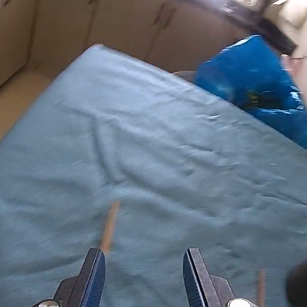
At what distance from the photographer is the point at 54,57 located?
152.6cm

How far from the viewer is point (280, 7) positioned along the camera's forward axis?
1.48 metres

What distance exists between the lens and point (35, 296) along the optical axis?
18.6 centimetres

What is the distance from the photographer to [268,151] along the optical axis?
510mm

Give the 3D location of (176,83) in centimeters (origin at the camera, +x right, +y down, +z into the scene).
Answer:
(4.8, -14.8, 54.2)

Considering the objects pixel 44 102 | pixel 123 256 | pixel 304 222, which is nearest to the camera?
pixel 123 256

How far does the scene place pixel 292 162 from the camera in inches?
20.79

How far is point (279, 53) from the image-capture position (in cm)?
130.6

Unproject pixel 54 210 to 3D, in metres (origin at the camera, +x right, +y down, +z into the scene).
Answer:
(-0.100, 0.057, 0.251)

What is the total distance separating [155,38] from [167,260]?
4.443 ft

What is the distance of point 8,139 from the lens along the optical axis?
11.25 inches

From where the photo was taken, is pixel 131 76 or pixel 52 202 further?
pixel 131 76

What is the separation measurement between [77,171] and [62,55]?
1456 millimetres

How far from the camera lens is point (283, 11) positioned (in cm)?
142.5

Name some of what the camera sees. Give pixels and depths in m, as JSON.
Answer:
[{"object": "chopstick", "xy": [109, 232], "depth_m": 0.259}]

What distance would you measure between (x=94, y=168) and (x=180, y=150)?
142 millimetres

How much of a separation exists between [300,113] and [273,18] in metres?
1.34

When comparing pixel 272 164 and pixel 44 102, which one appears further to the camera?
pixel 272 164
